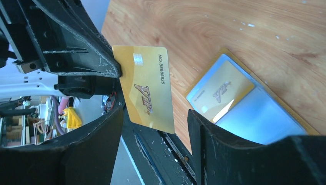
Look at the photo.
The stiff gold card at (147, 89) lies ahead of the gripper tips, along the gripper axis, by 0.014 metres.
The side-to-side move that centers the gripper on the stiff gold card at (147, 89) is 0.006 metres left.
